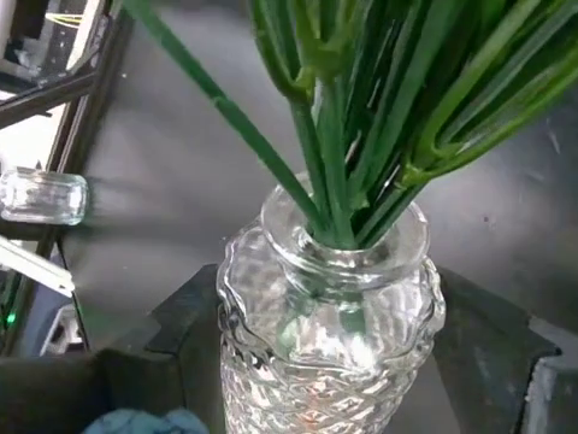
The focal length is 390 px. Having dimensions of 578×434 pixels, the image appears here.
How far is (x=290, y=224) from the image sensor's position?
0.302 feet

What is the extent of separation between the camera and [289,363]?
0.09 metres

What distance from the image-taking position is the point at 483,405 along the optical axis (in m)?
0.07

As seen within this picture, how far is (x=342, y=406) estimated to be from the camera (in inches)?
3.64

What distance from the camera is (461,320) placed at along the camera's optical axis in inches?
3.18

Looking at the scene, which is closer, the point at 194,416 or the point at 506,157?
the point at 194,416

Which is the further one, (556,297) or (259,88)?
(259,88)

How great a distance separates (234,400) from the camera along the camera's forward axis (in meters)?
0.10

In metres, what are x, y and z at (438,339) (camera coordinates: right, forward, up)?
(0.036, 0.093, -0.030)

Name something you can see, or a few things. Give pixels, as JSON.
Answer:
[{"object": "patterned glass vase", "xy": [326, 326]}]

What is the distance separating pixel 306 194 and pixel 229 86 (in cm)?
23.8

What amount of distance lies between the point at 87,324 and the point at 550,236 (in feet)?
1.51

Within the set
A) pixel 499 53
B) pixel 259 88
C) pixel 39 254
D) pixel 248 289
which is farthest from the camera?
pixel 39 254

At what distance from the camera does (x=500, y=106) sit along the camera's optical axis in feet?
0.21

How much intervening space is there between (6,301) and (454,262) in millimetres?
701

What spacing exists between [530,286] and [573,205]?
0.03m

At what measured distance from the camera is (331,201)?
3.09 inches

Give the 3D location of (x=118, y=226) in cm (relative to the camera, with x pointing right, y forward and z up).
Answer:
(-17.7, 41.1, -0.9)
